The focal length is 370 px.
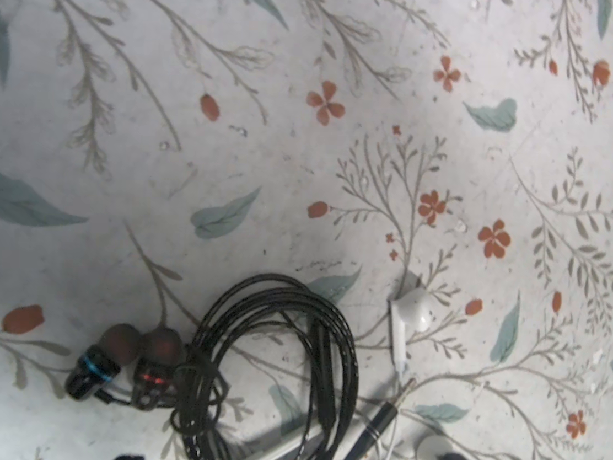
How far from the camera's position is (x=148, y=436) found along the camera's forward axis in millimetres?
116

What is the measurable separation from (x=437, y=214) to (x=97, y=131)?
0.127 meters

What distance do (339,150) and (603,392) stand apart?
0.183 m

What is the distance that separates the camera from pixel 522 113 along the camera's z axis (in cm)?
17.1

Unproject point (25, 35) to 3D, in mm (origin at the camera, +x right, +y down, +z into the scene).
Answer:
(-80, -52, 106)

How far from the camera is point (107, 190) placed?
0.370 feet

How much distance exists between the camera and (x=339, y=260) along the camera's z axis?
14.1 cm

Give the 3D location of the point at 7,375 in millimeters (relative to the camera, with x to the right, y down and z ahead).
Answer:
(-89, 41, 102)

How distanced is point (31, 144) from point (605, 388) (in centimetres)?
26.8

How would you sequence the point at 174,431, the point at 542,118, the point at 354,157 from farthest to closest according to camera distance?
the point at 542,118 > the point at 354,157 > the point at 174,431

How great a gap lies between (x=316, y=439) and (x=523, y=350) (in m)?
0.106

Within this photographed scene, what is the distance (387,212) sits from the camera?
0.148 meters

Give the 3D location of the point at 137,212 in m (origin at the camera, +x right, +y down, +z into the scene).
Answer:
(-0.054, -0.005, 0.116)

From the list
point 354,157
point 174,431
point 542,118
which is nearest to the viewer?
point 174,431

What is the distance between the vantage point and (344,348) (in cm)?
13.5

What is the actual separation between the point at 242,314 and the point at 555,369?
0.517ft

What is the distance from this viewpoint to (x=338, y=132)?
14.0 centimetres

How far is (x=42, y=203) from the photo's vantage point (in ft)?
0.349

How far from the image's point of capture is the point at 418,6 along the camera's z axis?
15.2 cm

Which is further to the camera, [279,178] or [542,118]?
[542,118]

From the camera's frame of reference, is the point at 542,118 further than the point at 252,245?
Yes
